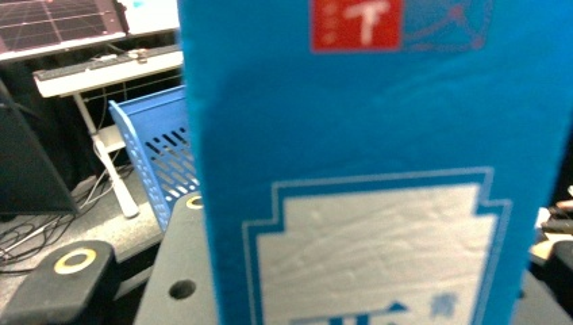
**Question:** Which one is more distant from the lens: point (79, 217) or point (368, 60)?
1: point (368, 60)
2: point (79, 217)
**Answer:** 2: point (79, 217)

**Question:** Give me the range from the camera to the blue book at (377, 163).
1: 7.8 centimetres
2: 22.9 centimetres
3: 4.5 centimetres
4: 13.3 centimetres
**Answer:** 3: 4.5 centimetres

**Question:** i need the depth for point (162, 46)
1: 103.1 centimetres
2: 167.7 centimetres
3: 272.9 centimetres
4: 444.1 centimetres
**Answer:** 2: 167.7 centimetres

**Question:** Report the depth value at point (129, 18).
1: 95.8 centimetres
2: 151.1 centimetres
**Answer:** 2: 151.1 centimetres

**Question:** Going by depth from the camera, is point (289, 121) the nearer one relative to point (133, 104)?
1: No
2: Yes
**Answer:** 2: Yes

**Question:** How far from the camera would you say point (352, 187) is?
1: 7.2 centimetres
2: 4.6 centimetres
**Answer:** 2: 4.6 centimetres

**Question:** what is distance between point (352, 187) and the blue book at (377, 163)
**Answer:** 0.5 centimetres

